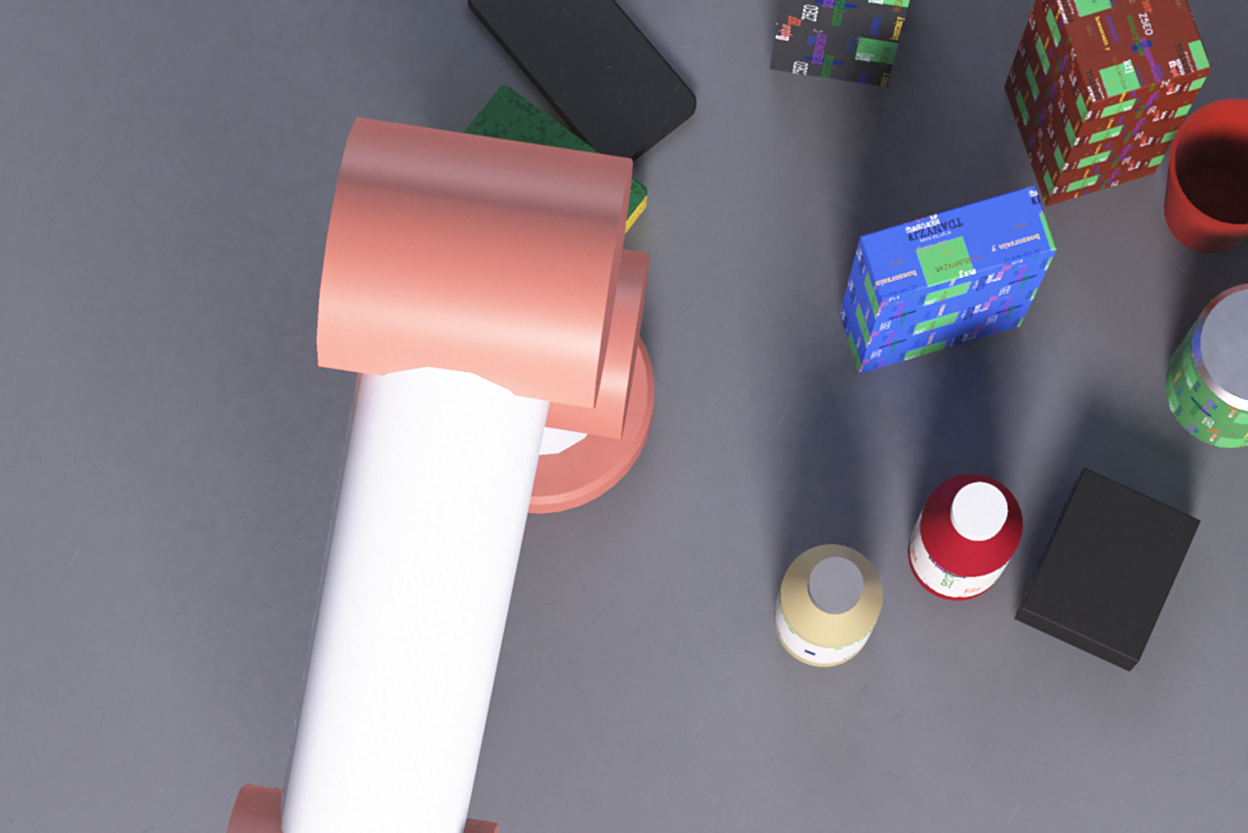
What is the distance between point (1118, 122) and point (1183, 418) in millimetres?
201

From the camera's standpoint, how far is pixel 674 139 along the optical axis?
2.233m

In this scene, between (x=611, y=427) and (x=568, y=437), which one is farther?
(x=568, y=437)

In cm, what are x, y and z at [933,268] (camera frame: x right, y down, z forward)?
(16.8, -8.0, 203.0)

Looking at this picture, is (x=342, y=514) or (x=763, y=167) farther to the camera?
(x=763, y=167)

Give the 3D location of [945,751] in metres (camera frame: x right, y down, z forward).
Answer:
(0.185, 0.193, 2.158)

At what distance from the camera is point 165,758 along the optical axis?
2.154m

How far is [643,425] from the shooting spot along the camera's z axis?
2162 mm

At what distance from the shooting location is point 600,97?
223.0cm

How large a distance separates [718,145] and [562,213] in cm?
77.6

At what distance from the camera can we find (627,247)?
2.219 m

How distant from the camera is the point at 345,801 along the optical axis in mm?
1562

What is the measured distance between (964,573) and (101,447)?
0.512m

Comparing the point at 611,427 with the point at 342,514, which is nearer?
the point at 342,514

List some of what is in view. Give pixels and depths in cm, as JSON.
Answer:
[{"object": "box", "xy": [946, 279], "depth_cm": 202.9}]

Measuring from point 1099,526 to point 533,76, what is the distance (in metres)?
0.429

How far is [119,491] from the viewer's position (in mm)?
2186

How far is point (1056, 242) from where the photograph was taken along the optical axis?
2222 mm
